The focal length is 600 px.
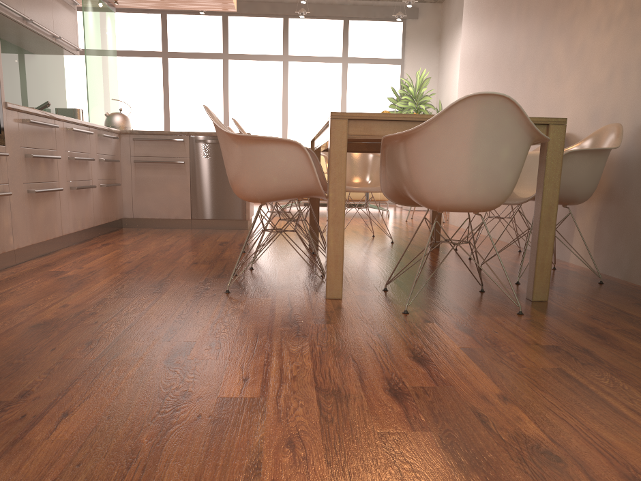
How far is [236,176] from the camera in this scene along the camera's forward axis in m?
2.81

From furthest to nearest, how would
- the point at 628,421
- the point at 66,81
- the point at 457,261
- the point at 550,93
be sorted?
the point at 66,81, the point at 550,93, the point at 457,261, the point at 628,421

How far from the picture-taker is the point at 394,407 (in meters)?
1.45

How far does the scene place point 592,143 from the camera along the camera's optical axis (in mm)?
3526

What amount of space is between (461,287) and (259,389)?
1.77m

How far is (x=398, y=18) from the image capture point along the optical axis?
32.4 feet

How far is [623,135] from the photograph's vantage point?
351 centimetres

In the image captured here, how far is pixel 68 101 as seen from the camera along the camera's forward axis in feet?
34.5

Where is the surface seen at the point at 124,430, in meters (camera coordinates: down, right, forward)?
(0.41, -0.43, 1.27)

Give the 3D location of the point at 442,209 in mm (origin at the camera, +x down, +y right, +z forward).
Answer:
(-126, 500, 2506)

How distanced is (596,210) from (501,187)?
1633 mm

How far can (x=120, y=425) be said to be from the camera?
4.27 ft

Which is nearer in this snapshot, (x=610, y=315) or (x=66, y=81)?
(x=610, y=315)

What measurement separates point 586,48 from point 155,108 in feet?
26.5

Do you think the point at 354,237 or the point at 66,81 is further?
the point at 66,81

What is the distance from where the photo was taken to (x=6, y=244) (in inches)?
130

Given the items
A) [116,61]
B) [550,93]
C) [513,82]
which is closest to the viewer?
[550,93]

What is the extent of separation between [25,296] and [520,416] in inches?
84.5

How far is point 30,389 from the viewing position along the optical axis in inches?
59.1

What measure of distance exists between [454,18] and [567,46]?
6.01m

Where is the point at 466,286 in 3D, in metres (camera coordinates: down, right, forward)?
(0.24, 0.76, 3.11)

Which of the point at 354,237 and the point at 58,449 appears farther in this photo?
the point at 354,237

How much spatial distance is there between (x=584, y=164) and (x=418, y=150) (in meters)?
1.22
